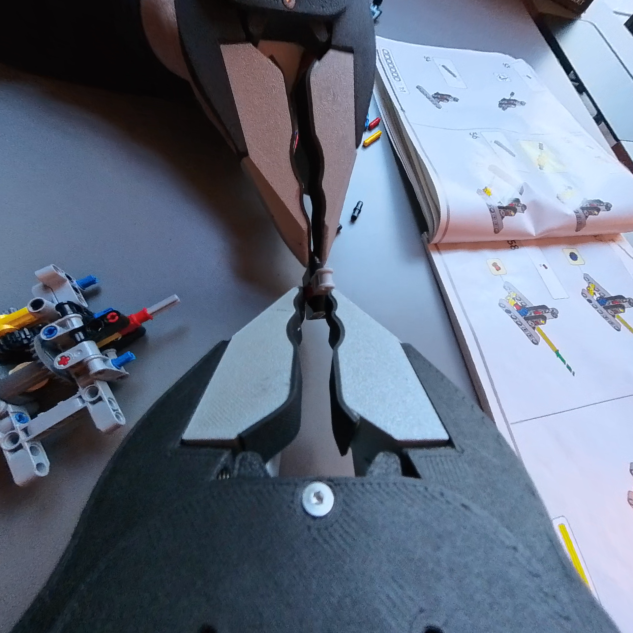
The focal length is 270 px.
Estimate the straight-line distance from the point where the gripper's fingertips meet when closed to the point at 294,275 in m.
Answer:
0.032

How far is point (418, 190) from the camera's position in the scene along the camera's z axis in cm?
20.7

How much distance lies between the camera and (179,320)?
15.6cm

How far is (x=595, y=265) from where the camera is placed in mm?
217

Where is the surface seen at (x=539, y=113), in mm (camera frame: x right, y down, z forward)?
(225, -205, 268)

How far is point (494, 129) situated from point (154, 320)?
32.1 centimetres

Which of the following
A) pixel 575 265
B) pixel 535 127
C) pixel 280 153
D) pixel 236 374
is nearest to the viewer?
pixel 236 374

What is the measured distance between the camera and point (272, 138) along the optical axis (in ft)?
0.412

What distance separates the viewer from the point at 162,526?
46 mm

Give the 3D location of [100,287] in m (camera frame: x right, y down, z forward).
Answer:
(-0.127, -0.017, 0.156)

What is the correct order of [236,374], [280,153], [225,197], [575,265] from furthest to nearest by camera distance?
[575,265] → [225,197] → [280,153] → [236,374]

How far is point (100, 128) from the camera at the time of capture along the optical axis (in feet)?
0.645

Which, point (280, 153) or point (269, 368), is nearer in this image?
point (269, 368)

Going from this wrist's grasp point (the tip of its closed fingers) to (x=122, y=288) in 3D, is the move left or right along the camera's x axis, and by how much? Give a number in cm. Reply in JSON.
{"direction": "left", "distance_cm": 11.5}

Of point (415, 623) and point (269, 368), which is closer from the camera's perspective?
point (415, 623)

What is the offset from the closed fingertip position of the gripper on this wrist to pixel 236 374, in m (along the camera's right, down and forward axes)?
(-0.024, 0.032, -0.071)

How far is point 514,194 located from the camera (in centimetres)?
20.4

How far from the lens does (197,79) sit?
0.112m

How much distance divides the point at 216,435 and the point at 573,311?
0.253 meters

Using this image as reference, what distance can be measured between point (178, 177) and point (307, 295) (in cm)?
14.7

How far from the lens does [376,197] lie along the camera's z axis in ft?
0.702

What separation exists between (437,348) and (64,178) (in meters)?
0.273

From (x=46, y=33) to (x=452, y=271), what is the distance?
338 mm

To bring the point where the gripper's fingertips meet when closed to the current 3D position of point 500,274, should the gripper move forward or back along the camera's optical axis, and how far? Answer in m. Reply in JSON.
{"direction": "forward", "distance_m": 0.046}

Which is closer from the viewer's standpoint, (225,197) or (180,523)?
(180,523)

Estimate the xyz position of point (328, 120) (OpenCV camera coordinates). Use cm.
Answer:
(0.6, -9.8, 13.3)

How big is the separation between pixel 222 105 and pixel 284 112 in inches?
1.09
